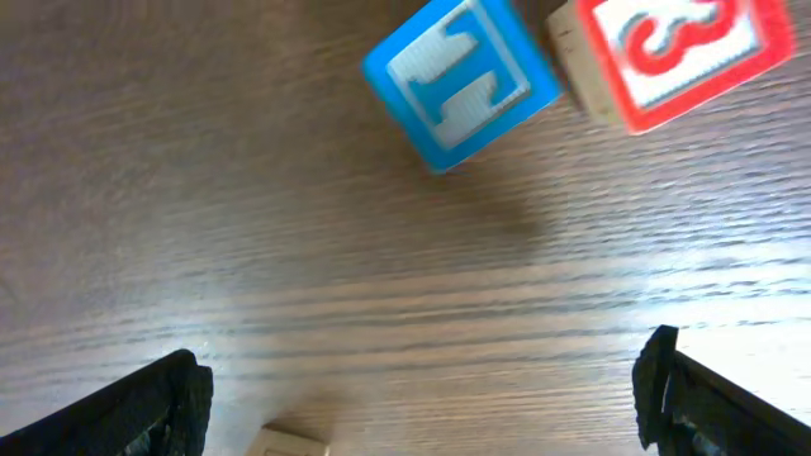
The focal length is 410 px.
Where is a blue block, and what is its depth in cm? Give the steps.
Position in the image: (459, 79)
Edge pixels: (393, 116), (524, 29)
Span in pixels = √((524 - 393)² + (116 - 29)²) = 157 px
True span ≈ 3.1 cm
Depth = focal length · true span / span in pixels = 410 · 3.1 / 157 = 8.1 cm
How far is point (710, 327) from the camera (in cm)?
12.8
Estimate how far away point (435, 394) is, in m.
0.152
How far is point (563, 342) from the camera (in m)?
0.137
